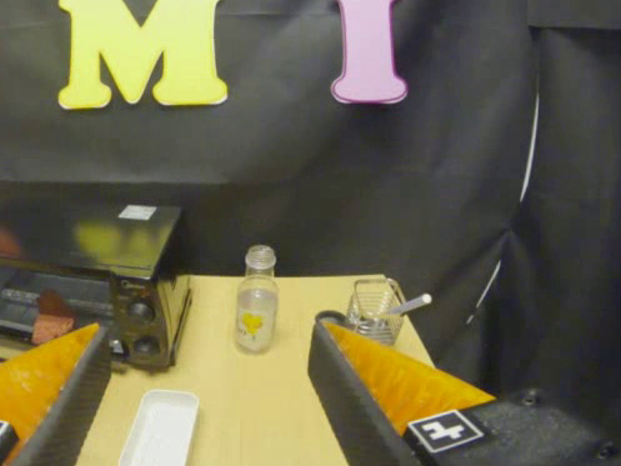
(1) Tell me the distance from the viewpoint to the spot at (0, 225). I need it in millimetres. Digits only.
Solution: 482
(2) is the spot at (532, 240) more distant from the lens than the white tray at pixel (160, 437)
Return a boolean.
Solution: True
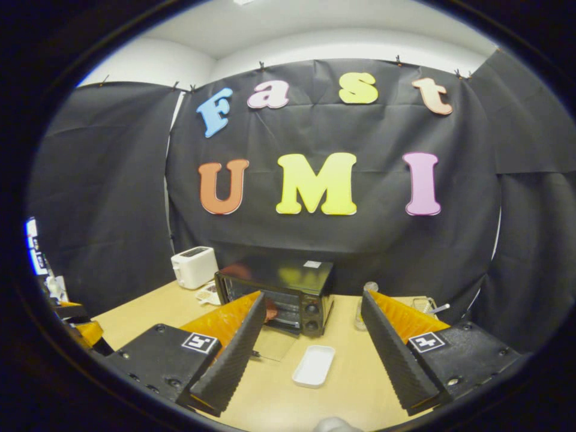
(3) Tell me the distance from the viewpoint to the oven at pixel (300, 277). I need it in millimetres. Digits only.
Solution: 532
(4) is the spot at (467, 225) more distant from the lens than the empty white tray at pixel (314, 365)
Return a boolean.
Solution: True
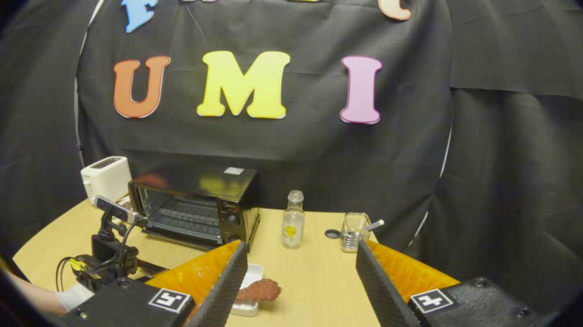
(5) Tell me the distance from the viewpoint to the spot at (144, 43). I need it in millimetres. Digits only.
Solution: 689
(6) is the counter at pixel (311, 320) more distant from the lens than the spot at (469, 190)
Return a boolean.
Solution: False
